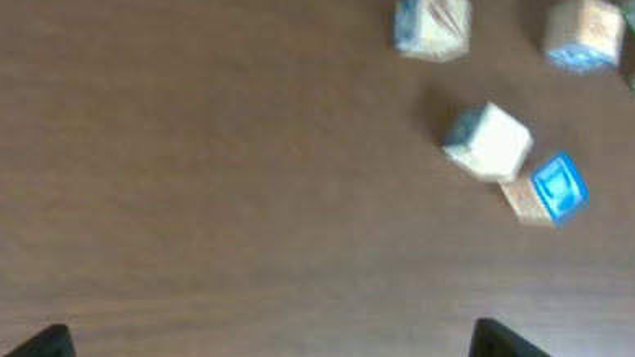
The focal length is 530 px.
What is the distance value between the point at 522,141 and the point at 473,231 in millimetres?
63

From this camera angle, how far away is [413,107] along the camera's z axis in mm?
329

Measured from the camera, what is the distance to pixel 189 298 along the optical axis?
287 mm

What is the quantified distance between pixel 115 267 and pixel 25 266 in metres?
0.04

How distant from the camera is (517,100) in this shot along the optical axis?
35.1 centimetres

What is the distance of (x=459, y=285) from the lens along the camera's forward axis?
33.5 cm

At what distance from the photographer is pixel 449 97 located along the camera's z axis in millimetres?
337

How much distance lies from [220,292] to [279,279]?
3.4 cm

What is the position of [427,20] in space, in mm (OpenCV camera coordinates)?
(61, -88, 299)

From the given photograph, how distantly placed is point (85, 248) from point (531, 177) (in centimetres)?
25.3

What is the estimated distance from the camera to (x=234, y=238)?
0.29 meters

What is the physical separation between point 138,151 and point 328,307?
13.9 centimetres

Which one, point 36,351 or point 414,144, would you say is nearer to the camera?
point 36,351

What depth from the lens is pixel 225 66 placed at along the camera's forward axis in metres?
0.30

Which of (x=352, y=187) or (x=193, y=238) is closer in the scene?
(x=193, y=238)

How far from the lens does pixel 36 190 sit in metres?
0.27

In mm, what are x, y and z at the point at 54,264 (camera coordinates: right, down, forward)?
(-137, 45, 267)

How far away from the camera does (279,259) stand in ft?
0.99

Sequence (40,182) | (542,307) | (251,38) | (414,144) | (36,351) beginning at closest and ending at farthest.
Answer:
(36,351) → (40,182) → (251,38) → (414,144) → (542,307)

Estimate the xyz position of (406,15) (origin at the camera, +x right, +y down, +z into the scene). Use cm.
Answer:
(5.1, -9.5, 31.2)

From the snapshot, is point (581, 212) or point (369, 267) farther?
point (581, 212)

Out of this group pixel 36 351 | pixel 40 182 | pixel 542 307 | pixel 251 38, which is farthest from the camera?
pixel 542 307

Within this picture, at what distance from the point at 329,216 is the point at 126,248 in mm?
115
